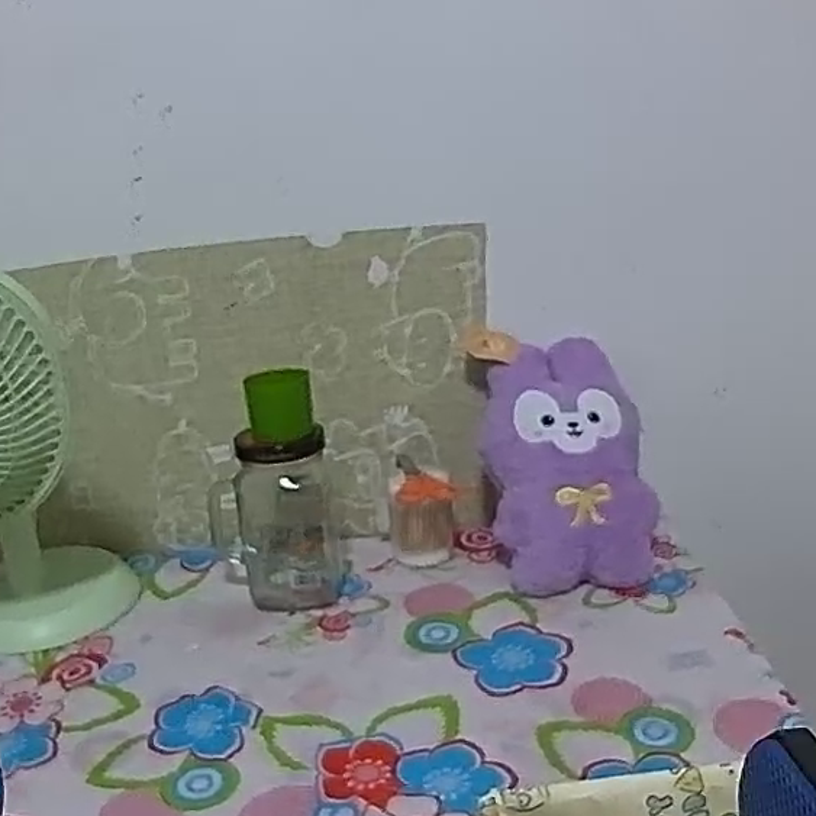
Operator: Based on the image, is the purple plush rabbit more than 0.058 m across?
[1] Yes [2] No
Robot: [1] Yes
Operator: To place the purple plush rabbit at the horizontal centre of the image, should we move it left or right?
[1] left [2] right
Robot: [1] left
